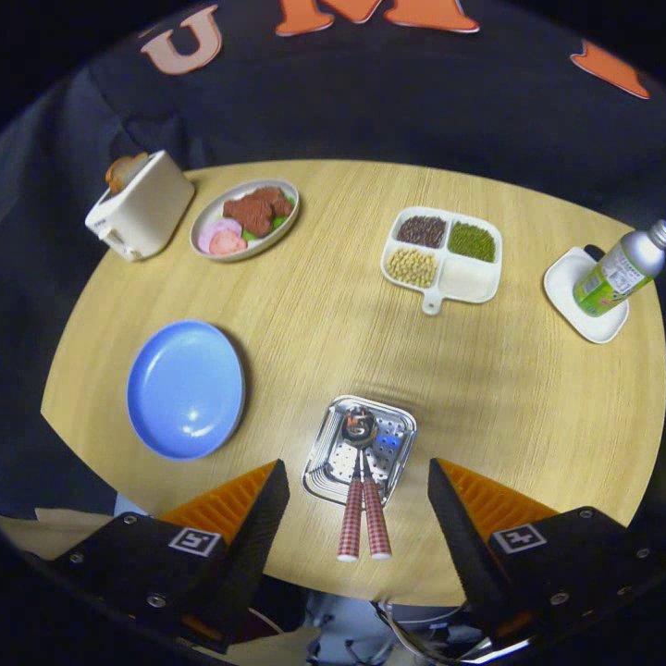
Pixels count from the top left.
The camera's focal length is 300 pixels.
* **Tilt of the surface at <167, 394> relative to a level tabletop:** 4°
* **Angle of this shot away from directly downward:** 24°
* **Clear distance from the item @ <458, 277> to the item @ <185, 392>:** 0.22 m
